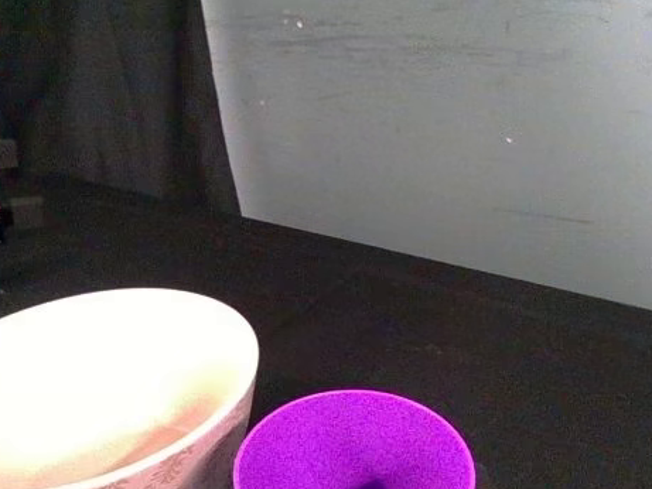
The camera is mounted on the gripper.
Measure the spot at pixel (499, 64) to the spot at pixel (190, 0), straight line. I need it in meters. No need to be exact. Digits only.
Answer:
0.44
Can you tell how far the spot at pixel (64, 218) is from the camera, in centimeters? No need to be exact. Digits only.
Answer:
62
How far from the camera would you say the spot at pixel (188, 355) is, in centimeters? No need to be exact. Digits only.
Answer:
26
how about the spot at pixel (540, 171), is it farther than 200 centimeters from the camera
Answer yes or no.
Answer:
no
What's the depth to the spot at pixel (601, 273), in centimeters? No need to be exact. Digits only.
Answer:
68
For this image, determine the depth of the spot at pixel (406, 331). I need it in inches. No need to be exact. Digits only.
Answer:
14
